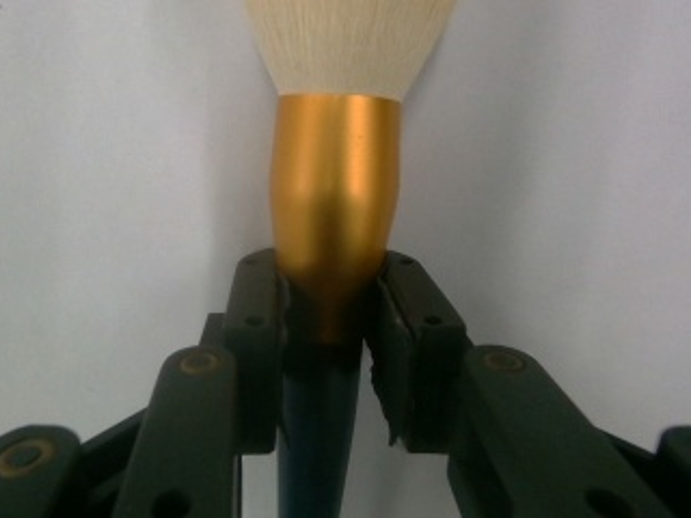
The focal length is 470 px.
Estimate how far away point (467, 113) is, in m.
0.106
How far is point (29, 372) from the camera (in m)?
0.109
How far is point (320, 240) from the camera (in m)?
0.078
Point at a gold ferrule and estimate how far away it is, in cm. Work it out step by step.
Position in the image: (335, 132)
Opposite edges: (334, 96), (334, 342)
Apparent size = 342 - 96 = 246 px
Real size ≈ 4.2 cm
Depth = focal length * real size / apparent size = 470 * 4.2 / 246 = 8.0 cm
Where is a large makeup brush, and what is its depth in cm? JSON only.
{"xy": [346, 48], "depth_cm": 7.4}
